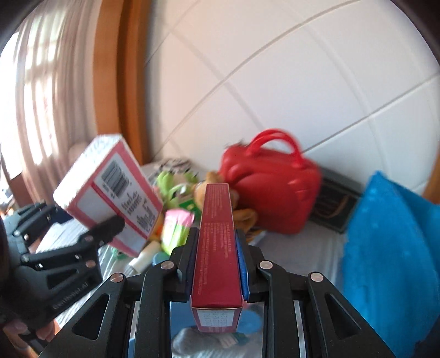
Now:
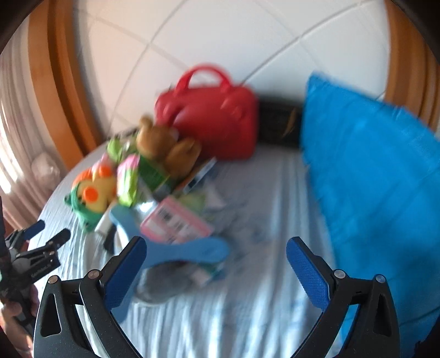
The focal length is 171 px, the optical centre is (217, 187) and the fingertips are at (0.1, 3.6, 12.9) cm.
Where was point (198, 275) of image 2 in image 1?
[227, 339]
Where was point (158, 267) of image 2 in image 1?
[195, 329]
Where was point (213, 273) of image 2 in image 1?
[238, 338]
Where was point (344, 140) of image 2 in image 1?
[388, 258]
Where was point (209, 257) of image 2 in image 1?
[242, 329]
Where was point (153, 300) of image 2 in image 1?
[184, 354]
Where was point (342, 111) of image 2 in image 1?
[396, 232]
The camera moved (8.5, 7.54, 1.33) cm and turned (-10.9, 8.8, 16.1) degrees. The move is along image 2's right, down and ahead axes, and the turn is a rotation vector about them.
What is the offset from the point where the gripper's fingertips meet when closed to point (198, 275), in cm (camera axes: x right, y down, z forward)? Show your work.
In image 1: (227, 339)
Lens distortion: too large to triangulate
Estimated depth ≈ 26.9 cm
Right of the camera ≈ -3.3 cm
Down from the camera ≈ 15.4 cm
Offset = (right, down, depth) - fingertips = (-3.3, 15.4, 26.9) - (0.1, 3.6, 12.9) = (-3.4, 11.8, 14.0) cm
Would closing now pinch that exact spot? no
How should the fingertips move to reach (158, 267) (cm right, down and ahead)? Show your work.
In image 1: (195, 329)
Lens distortion: too large to triangulate
Estimated depth ≈ 24.2 cm
Right of the camera ≈ -9.5 cm
Down from the camera ≈ 12.8 cm
Offset = (right, down, depth) - fingertips = (-9.5, 12.8, 24.2) - (0.1, 3.6, 12.9) = (-9.6, 9.2, 11.3) cm
Would closing now pinch that exact spot? no
